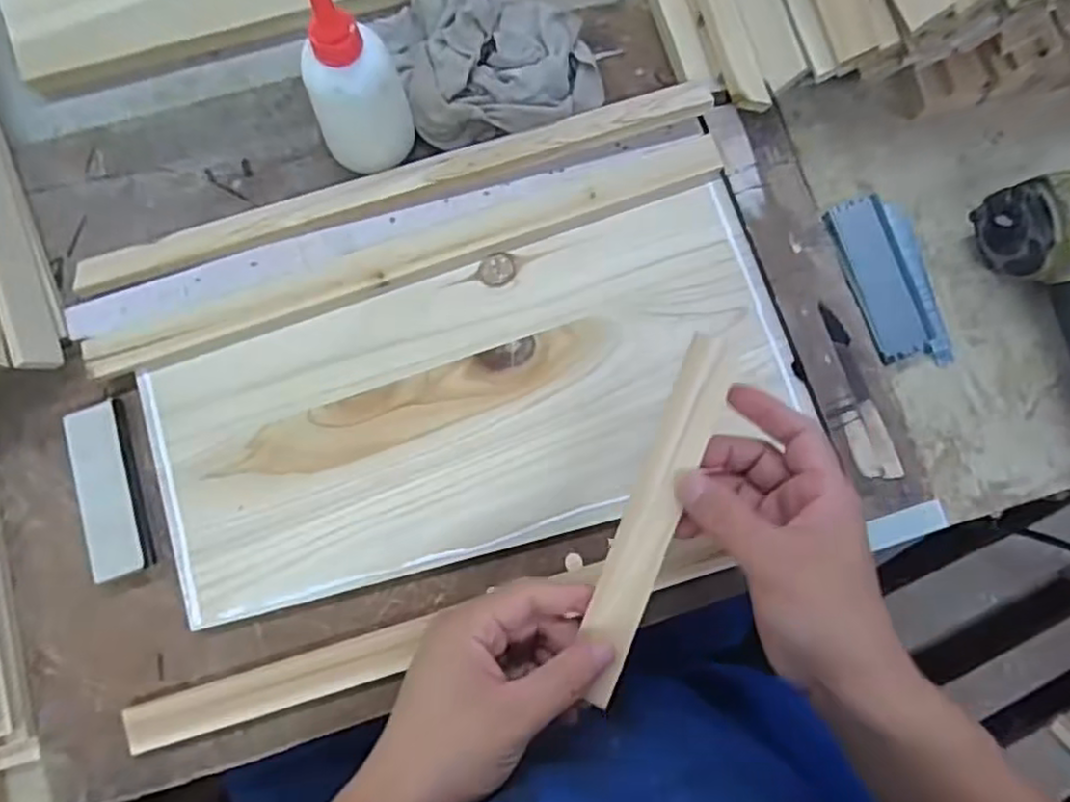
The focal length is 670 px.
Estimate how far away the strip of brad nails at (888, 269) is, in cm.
49.0
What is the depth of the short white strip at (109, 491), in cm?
43.5
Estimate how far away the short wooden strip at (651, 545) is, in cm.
35.9
